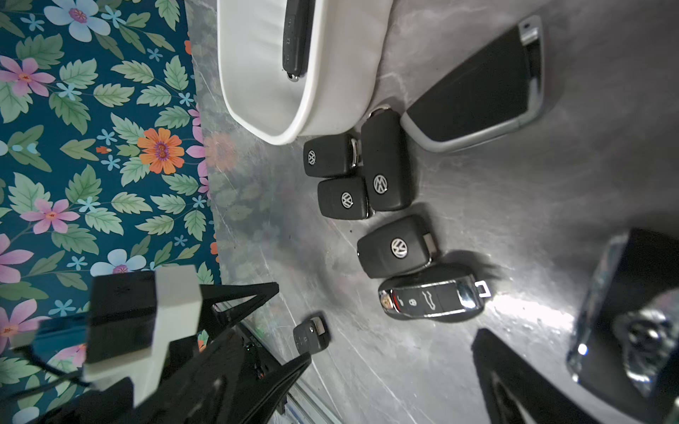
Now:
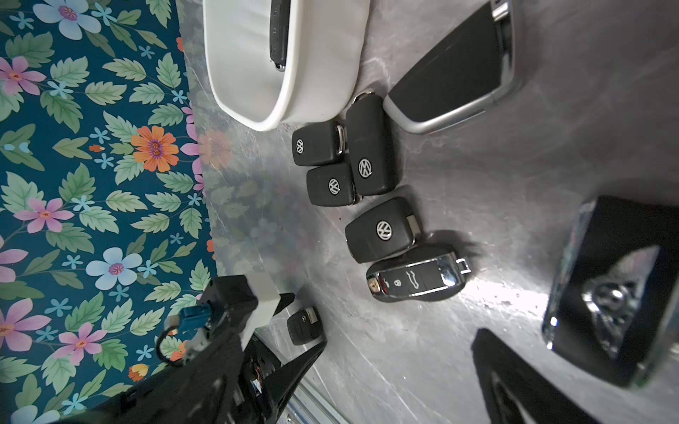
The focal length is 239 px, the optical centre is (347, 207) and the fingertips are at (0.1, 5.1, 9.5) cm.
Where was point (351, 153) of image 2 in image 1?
[365, 167]
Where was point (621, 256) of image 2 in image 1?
[656, 294]
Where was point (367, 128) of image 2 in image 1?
[383, 144]
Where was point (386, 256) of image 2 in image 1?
[399, 273]
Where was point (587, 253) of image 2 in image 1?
[618, 288]
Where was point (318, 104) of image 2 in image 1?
[333, 118]
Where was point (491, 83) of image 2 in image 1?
[517, 108]
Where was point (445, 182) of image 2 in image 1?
[463, 202]
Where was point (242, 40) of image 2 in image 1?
[256, 50]
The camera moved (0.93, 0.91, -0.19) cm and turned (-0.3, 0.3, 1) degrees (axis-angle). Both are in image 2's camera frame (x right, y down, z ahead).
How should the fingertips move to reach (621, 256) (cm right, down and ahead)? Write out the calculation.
In image 1: (656, 294)
Lens distortion: small
Corrected for the turn = (656, 294) rotated by (0.3, -0.3, -1) degrees = (654, 287)
Disparity in x = 654 − 621 = 33 px
Pixels from centre = 654 − 347 = 307 px
Depth = (focal length × move right − pixels from centre × move ahead) / disparity = (239 × 0.93 − 307 × (-0.19)) / 33 = (222.27 − (-58.33)) / 33 = 280.6 / 33 = 8.5 cm
Right of the camera = (x − centre x) × depth / focal length = (621 − 347) × 8.5 / 239 = 9.7 cm
Down from the camera = (y − centre y) × depth / focal length = (256 − 207) × 8.5 / 239 = 1.7 cm
Offset = (right, down, depth) − fingertips = (9.7, 1.7, 8.5) − (0.1, 5.1, 9.5) = (9.6, -3.4, -1.0) cm
Would the fingertips close on that exact spot? no
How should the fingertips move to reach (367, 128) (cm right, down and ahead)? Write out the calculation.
In image 1: (383, 144)
Lens distortion: small
Corrected for the turn = (383, 144) rotated by (0.3, -0.3, -1) degrees = (381, 142)
Disparity in x = 381 − 367 = 14 px
Pixels from centre = 381 − 347 = 34 px
Depth = (focal length × move right − pixels from centre × move ahead) / disparity = (239 × 0.93 − 34 × (-0.19)) / 14 = (222.27 − (-6.46)) / 14 = 228.73 / 14 = 16.3 cm
Right of the camera ≈ 1.3 cm
Down from the camera ≈ -5.0 cm
Offset = (right, down, depth) − fingertips = (1.3, -5.0, 16.3) − (0.1, 5.1, 9.5) = (1.2, -10.1, 6.8) cm
Would the fingertips close on that exact spot? no
